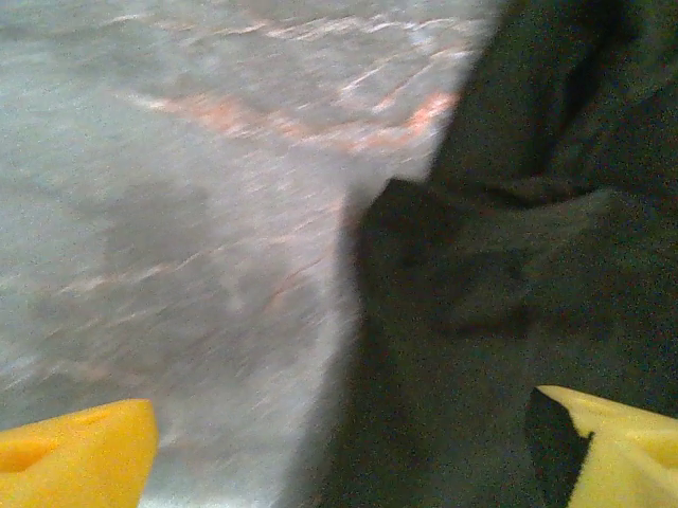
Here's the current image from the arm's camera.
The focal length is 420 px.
### How much distance separates the camera from the black cloth at <509, 265>?
I'd say 15.2 centimetres.

### What's the depth of the surface at <249, 379> in this frame?
13.7 centimetres.

### Which is farther away in this picture, the surface at <387, 283> or the surface at <77, 359>?
The surface at <387, 283>.

### Does the surface at <291, 375> lie beyond 11 centimetres of the camera? (Y/N)
Y

### Which is nearer to us in this shot, the surface at <452, 47> or the surface at <34, 90>?
The surface at <34, 90> is closer.

